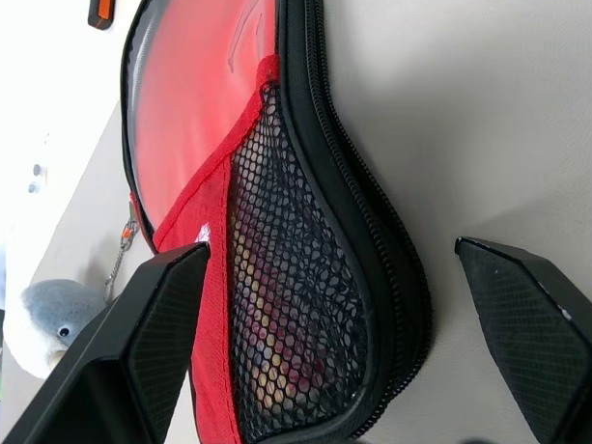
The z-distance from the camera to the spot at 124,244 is 29.4 cm.
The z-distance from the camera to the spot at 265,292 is 12.7 cm.
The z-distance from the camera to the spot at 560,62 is 9.8 cm.
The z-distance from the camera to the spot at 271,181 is 12.9 cm.
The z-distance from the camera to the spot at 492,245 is 8.8 cm.
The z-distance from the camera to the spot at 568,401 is 6.4 cm.
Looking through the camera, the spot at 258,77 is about 14.1 cm away.
